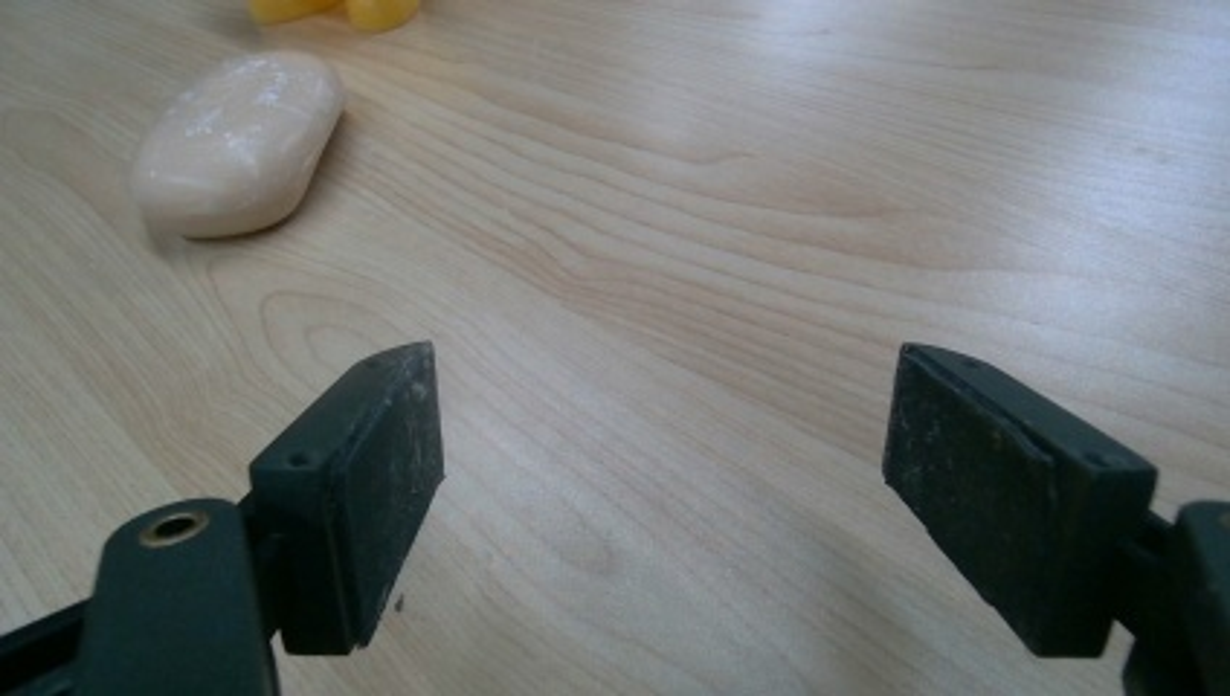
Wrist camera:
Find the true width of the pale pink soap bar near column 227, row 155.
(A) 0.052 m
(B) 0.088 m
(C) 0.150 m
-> A
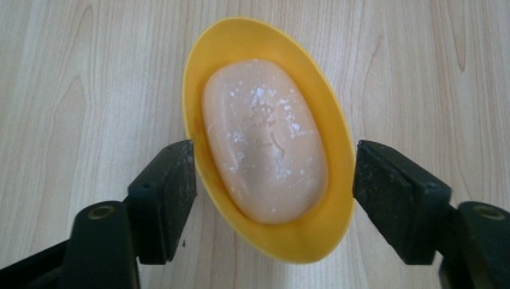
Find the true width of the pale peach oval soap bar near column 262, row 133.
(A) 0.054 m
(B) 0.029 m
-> A
